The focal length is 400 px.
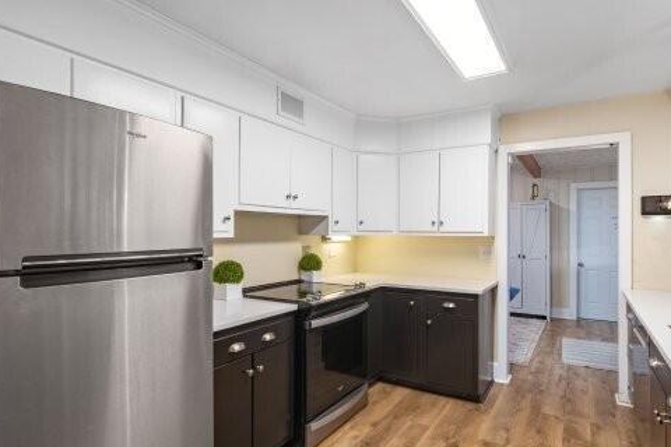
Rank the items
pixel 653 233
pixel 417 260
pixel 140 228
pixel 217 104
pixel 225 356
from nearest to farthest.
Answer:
pixel 140 228 < pixel 225 356 < pixel 217 104 < pixel 653 233 < pixel 417 260

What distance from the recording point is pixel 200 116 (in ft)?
7.44

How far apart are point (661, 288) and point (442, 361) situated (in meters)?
1.72

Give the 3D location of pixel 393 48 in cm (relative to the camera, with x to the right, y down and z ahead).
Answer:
(34, -100, 231)

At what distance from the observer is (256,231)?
3.10 m

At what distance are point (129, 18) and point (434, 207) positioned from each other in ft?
8.26

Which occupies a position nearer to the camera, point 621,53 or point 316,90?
point 621,53

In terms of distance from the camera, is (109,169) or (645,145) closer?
(109,169)

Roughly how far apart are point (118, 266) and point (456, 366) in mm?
2561

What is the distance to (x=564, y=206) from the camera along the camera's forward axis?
607 cm

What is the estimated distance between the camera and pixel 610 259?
222 inches

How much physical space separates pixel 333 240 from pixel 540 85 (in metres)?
2.20

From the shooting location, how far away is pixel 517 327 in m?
5.35

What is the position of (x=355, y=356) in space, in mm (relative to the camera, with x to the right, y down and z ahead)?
(155, 978, 2850)

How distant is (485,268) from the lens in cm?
355

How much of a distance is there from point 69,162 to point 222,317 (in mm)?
1048

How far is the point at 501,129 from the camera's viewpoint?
3.51 m

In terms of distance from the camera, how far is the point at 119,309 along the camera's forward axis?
1.34 metres

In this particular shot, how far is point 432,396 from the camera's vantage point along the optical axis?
10.3 feet

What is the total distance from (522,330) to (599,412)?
254 cm

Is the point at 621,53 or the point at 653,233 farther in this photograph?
the point at 653,233

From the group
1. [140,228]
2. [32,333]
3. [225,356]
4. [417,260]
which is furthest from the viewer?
[417,260]

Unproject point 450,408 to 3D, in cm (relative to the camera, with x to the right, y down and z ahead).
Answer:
(89, 142, 291)
